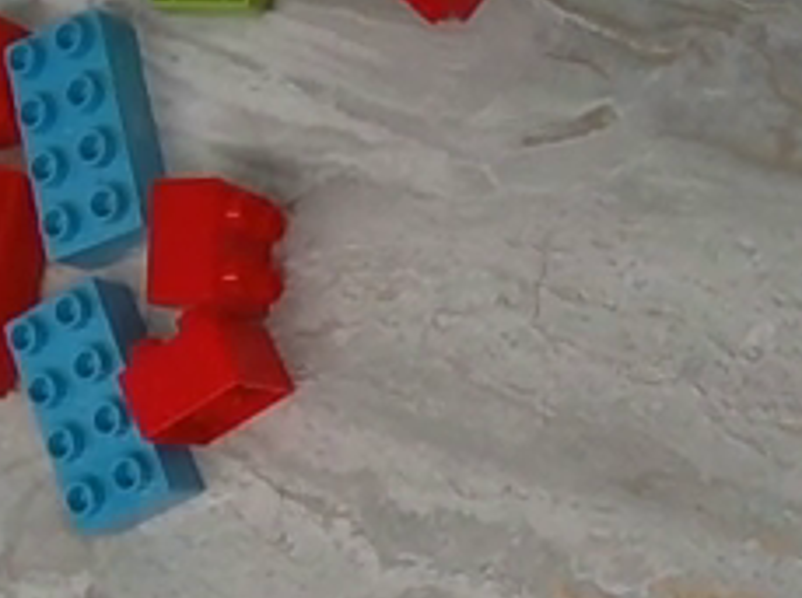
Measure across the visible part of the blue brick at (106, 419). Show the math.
Physical size ≈ 6.6 cm
Edges: (60, 294), (144, 520)
Apparent size = sqrt((144 - 60)^2 + (520 - 294)^2) = 241 px
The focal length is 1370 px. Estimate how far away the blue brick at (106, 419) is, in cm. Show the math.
Depth = focal length * physical size / apparent size = 1370 * 6.6 / 241 = 37.5 cm
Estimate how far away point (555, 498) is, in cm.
33.7
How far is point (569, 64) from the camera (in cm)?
33.8
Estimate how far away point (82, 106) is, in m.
0.36
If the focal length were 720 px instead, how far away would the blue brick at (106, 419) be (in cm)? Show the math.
Depth = focal length * physical size / apparent size = 720 * 6.6 / 241 = 19.7 cm
